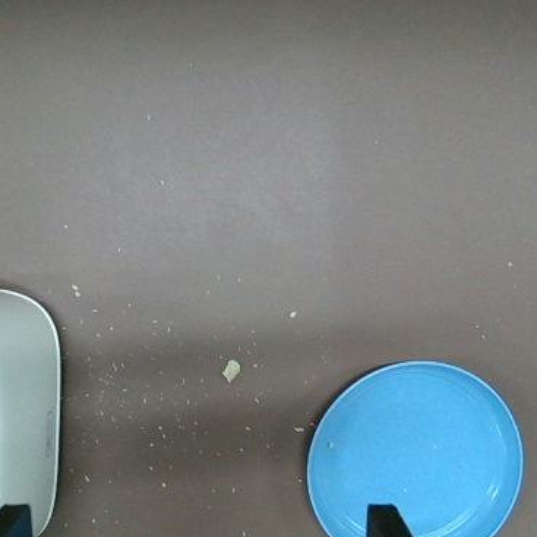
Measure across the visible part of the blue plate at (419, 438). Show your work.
Actual size ≈ 19.7 cm
Opposite edges: (311, 453), (522, 473)
Size in pixels = √((522 - 311)² + (473 - 453)²) = 212 px
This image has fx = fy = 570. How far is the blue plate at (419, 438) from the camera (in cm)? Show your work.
Depth = focal length × actual size / size in pixels = 570 × 19.7 / 212 = 53.0 cm
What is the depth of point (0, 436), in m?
0.37
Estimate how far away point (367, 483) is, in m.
0.53
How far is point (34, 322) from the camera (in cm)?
46.2
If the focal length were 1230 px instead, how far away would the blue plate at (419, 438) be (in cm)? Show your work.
Depth = focal length × actual size / size in pixels = 1230 × 19.7 / 212 = 114.3 cm
